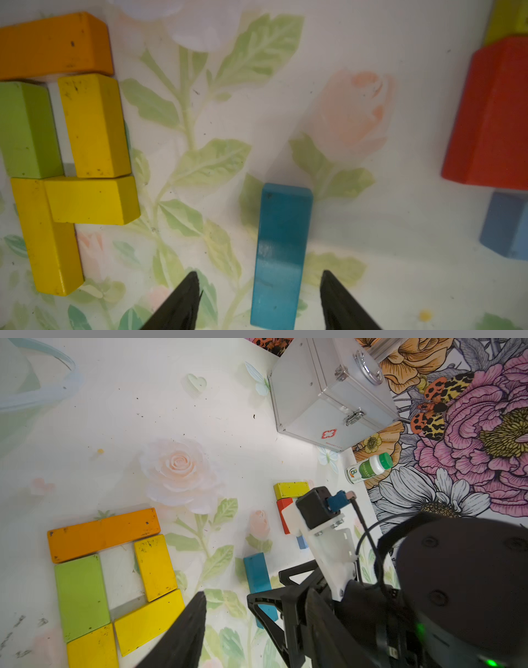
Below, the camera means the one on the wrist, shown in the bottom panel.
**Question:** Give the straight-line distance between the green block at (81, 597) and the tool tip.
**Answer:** 17.3 centimetres away.

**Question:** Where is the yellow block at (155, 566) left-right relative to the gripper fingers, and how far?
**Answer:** It's 11.1 centimetres to the left.

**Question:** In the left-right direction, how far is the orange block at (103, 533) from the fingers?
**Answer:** 15.5 centimetres to the left to line up with the orange block at (103, 533).

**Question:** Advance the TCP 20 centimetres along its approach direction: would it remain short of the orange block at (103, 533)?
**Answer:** Nope.

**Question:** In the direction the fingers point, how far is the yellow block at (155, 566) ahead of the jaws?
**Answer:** 8.6 centimetres from the fingertips.

